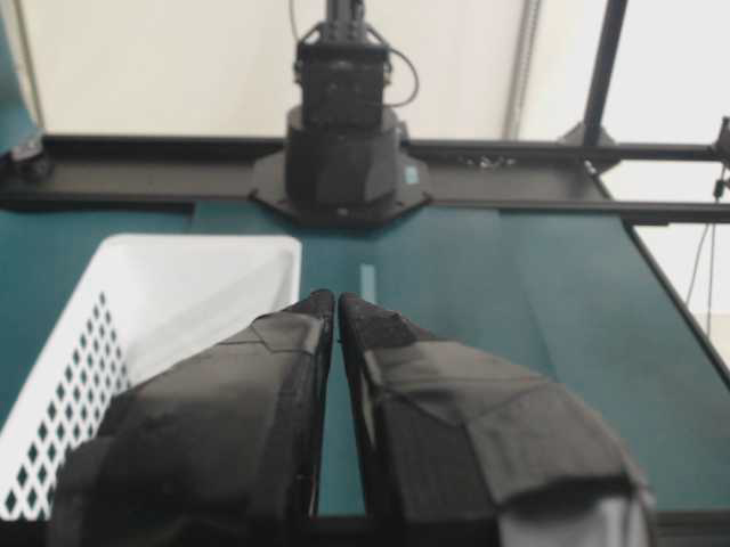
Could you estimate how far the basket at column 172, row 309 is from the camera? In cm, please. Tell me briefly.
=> Somewhere near 54.6 cm.
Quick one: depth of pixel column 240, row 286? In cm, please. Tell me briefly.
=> Approximately 54.0 cm.
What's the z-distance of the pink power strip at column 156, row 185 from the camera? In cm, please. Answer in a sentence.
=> No pink power strip in view, so I can't say.
